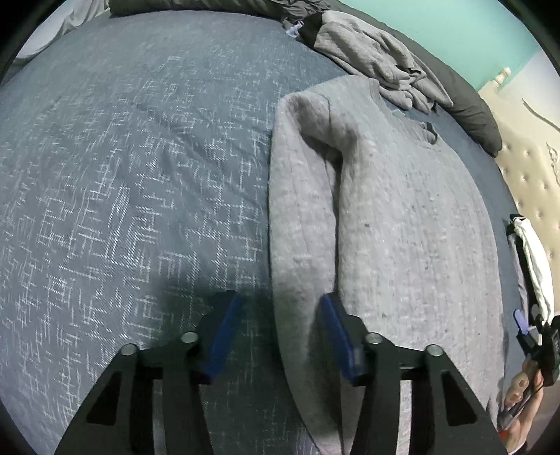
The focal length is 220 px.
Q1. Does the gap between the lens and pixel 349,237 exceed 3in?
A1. yes

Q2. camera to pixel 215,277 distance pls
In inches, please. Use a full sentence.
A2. The distance from the camera to pixel 215,277 is 4.7in.

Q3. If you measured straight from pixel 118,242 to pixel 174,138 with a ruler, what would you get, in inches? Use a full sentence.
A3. In the real scene, pixel 118,242 and pixel 174,138 are separated by 3.5in, point to point.

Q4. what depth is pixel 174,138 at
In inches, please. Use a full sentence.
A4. The camera is separated from pixel 174,138 by 5.5in.

